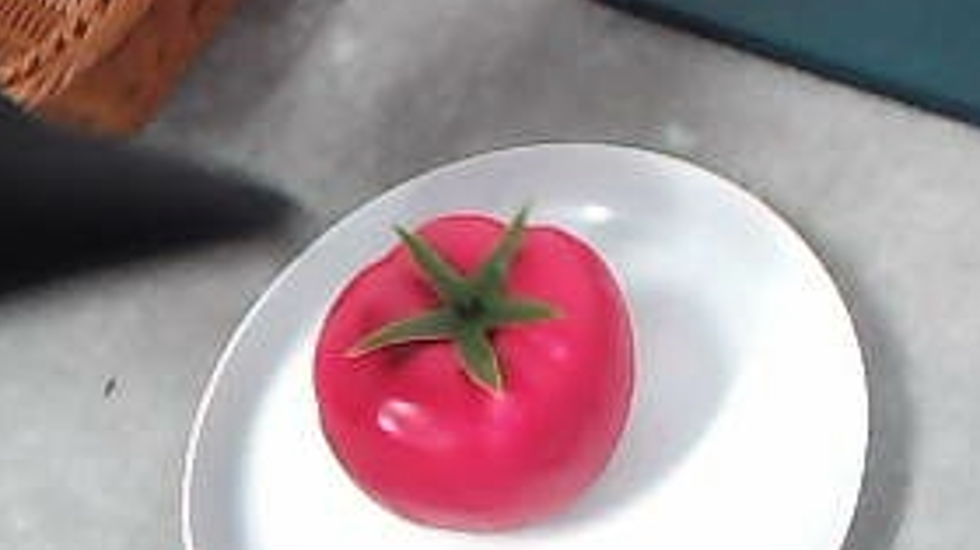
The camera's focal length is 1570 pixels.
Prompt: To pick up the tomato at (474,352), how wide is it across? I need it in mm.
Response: I'd estimate 77 millimeters.

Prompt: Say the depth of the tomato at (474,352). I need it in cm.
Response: 37.1 centimeters from the camera.

